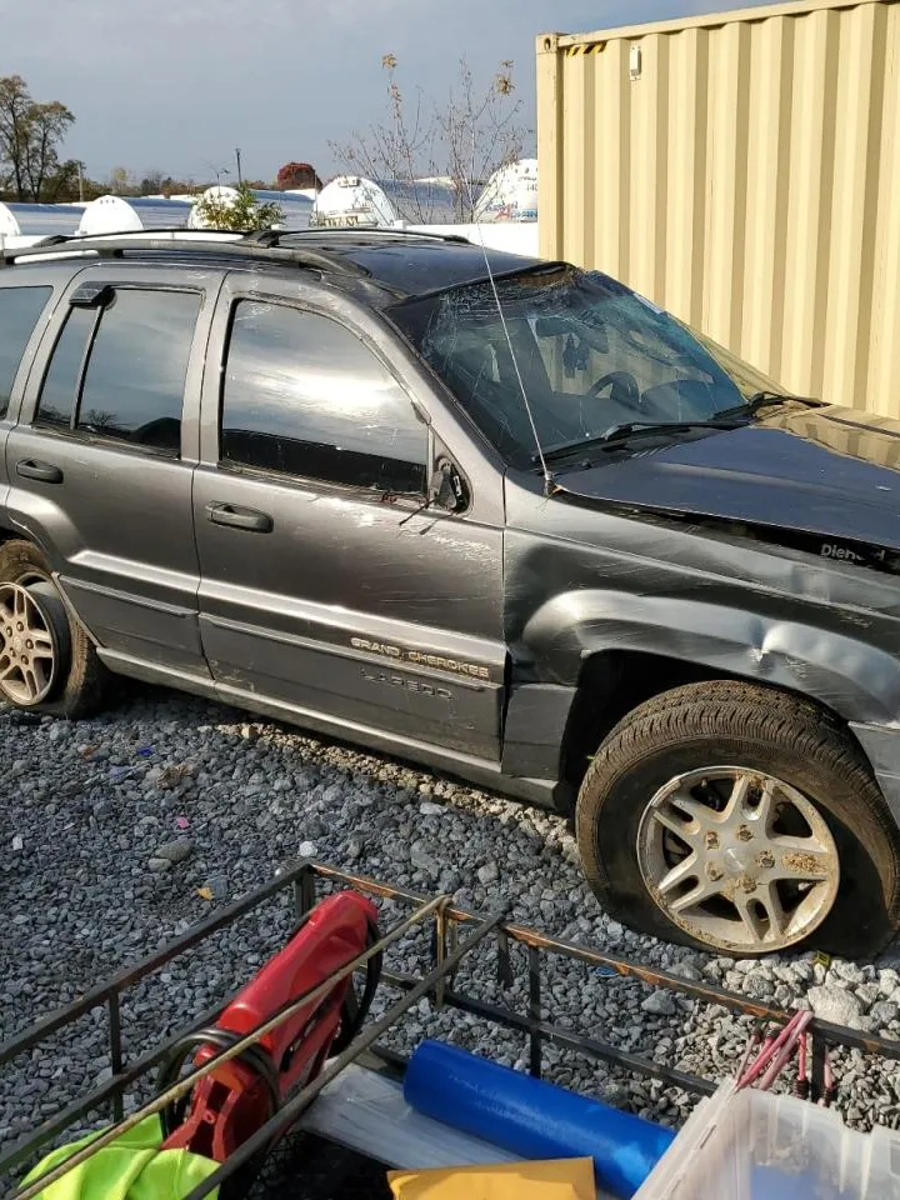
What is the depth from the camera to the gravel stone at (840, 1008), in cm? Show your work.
Opposite edges: (806, 996), (864, 1012)
True size parallel to the image plane ≈ 14.8 cm
Apparent size = sqrt((864 - 806)^2 + (1012 - 996)^2) = 60 px
Focal length ≈ 1240 px
Depth = focal length * true size / apparent size = 1240 * 14.8 / 60 = 305.9 cm
